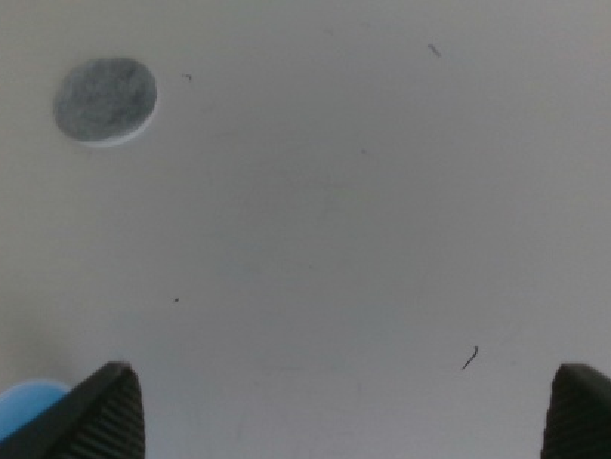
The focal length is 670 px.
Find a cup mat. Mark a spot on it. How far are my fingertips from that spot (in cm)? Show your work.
Where the fingertips would meet: at (340, 415), depth: about 11.9 cm
Cup mat: at (105, 99), depth: about 57.3 cm
Ahead = object depth - fingertip depth = 57.3 - 11.9 = 45.4 cm
Right of the fingertips: about -17.3 cm
Down from the fingertips: about -14.7 cm
Total distance = sqrt(ahead^2 + right^2 + down^2) = sqrt(45.4^2 + (-17.3)^2 + (-14.7)^2) = 50.8 cm
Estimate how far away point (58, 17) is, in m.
0.629
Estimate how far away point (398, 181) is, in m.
0.507
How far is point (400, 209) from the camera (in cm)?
49.7
